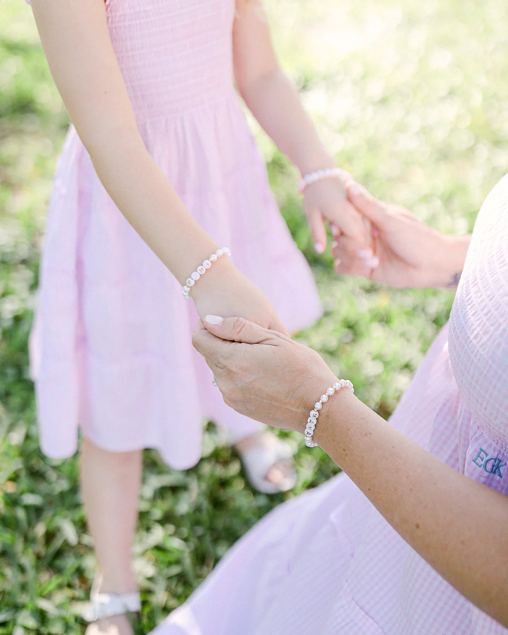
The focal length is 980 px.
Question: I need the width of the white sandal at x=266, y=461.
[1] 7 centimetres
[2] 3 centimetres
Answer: [1]

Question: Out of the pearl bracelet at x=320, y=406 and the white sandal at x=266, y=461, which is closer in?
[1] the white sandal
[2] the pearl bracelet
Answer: [2]

